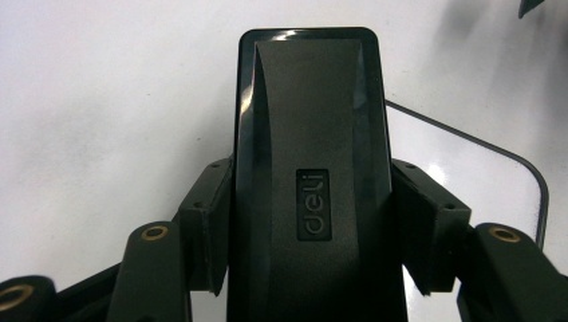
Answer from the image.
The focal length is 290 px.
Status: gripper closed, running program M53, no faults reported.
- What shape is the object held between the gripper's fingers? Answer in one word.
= Rectangular
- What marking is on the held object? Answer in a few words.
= The word "deli" in a rectangle
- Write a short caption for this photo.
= Robot gripper holding a black object
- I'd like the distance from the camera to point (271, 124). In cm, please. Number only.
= 8.5
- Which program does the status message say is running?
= Program M53
